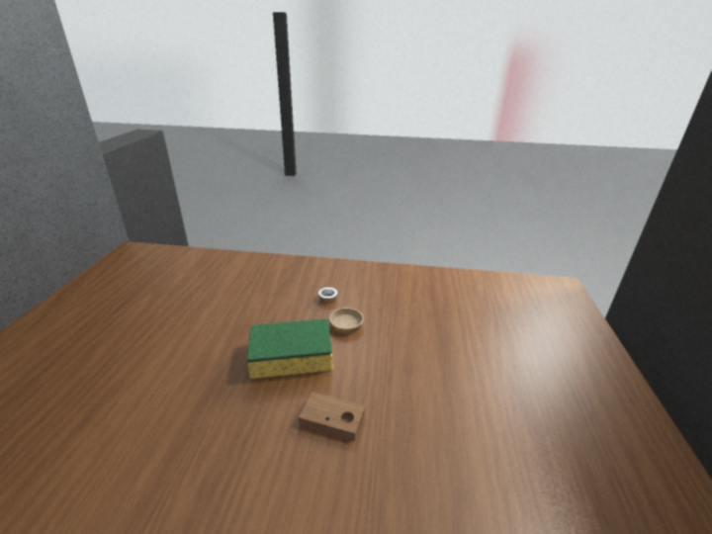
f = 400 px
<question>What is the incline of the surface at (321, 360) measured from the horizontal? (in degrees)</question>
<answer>About 89 degrees</answer>
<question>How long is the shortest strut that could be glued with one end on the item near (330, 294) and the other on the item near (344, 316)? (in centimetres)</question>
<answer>About 3.4 cm</answer>
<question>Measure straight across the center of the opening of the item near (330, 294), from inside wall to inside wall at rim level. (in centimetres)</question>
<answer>About 2.5 cm</answer>
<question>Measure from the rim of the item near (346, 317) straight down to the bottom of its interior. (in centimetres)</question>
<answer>About 1.0 cm</answer>
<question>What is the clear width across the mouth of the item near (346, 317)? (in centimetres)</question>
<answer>About 5.0 cm</answer>
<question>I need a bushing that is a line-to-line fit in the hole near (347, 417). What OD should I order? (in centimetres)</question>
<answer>About 1.6 cm</answer>
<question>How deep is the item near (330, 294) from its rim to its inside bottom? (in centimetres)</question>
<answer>About 1.1 cm</answer>
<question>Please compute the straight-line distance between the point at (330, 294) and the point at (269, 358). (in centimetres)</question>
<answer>About 20.8 cm</answer>
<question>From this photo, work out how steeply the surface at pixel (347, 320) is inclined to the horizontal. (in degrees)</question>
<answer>About 0 degrees</answer>
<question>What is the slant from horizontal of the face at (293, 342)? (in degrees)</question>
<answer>About 0 degrees</answer>
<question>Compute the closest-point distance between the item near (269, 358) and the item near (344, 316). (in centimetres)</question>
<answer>About 1.5 cm</answer>
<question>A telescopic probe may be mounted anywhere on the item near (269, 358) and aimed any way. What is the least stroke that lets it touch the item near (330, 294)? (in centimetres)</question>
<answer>About 8.3 cm</answer>
